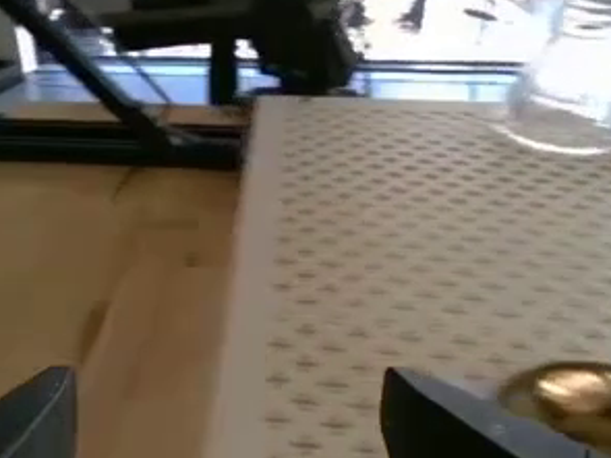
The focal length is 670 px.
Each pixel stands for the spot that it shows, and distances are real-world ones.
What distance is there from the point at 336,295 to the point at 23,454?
168 mm

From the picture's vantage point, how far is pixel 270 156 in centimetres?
33.4

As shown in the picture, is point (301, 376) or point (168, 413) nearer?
point (301, 376)

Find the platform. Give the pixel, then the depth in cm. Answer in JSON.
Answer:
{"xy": [413, 318], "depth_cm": 22.7}

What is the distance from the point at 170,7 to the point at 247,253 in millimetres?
860

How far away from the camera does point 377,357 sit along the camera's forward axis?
0.21 meters

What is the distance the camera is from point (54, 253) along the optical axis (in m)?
0.53

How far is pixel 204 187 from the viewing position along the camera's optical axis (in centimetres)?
64.8

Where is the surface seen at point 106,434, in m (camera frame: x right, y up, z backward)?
(-0.113, -0.117, -0.365)

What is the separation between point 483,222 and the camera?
11.33 inches

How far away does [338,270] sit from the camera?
249 mm

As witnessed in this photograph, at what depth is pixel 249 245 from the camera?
26.0 centimetres

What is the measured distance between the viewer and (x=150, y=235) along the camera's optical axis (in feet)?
1.85

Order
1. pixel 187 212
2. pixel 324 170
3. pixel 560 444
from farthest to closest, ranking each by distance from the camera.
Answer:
pixel 187 212, pixel 324 170, pixel 560 444

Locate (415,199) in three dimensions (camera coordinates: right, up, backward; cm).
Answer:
(4.5, 1.2, -30.4)

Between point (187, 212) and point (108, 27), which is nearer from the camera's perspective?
point (187, 212)

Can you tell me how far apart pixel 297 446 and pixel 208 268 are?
36.3 cm

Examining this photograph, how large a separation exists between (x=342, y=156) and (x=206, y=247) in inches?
9.51
